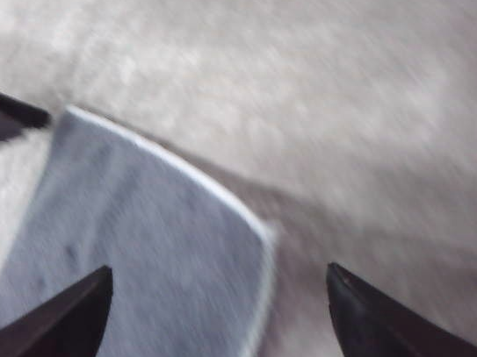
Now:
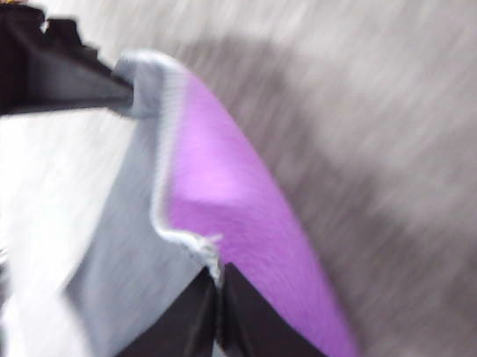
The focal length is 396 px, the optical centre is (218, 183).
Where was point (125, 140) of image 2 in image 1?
[14, 226]
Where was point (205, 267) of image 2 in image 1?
on the gripper
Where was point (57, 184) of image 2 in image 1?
out of view
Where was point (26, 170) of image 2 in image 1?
out of view
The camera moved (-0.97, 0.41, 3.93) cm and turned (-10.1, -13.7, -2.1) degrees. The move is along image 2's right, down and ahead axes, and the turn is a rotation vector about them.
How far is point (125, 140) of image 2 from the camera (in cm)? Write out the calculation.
Match in image 1: (14, 226)
Lens distortion: small
With the camera's turn undone = (14, 226) rotated by (10.1, 13.7, 2.1) degrees = (123, 150)
Parallax in y = 150 - 140 = 10 px
Pixels from centre = 150 - 183 = -33 px
Depth = (focal length * move down - pixels from centre * move ahead) / parallax = (396 * 0.41 - (-33) * 3.93) / 10 = (162.36 - (-129.69)) / 10 = 292.05 / 10 = 29.2 cm
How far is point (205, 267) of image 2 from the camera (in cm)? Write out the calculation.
Match in image 1: it moves with the camera, so can't triangulate
Estimated depth ~ 12.3 cm
